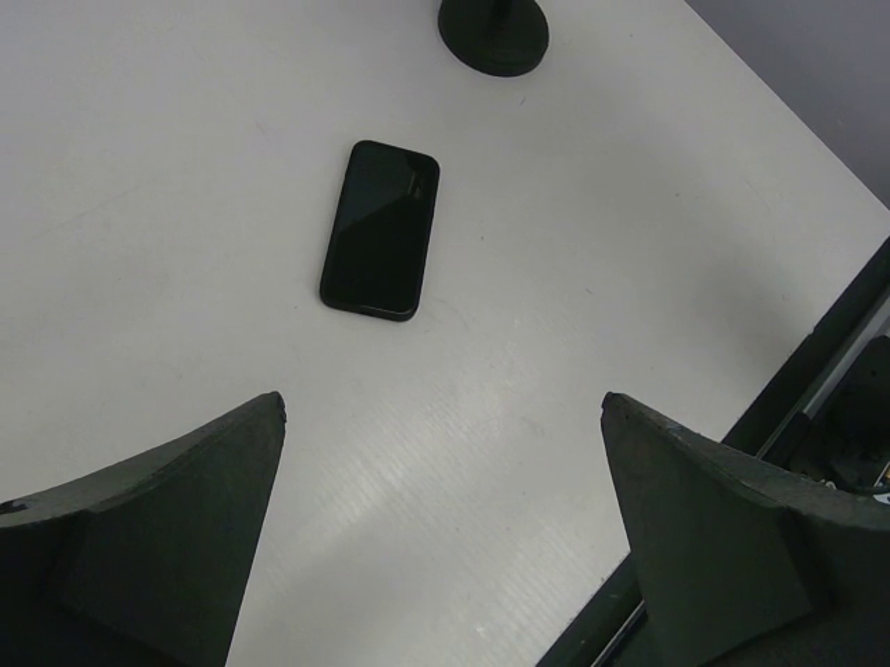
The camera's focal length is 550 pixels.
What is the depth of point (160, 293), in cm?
38.0
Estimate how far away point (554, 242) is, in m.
0.473
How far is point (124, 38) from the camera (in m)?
0.435
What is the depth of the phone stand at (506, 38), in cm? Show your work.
Physical span ~ 10.7 cm
Edge pixels: (442, 38), (548, 38)
Apparent span = 548 - 442 = 106 px
Distance = focal length * physical span / apparent span = 550 * 10.7 / 106 = 55.5 cm
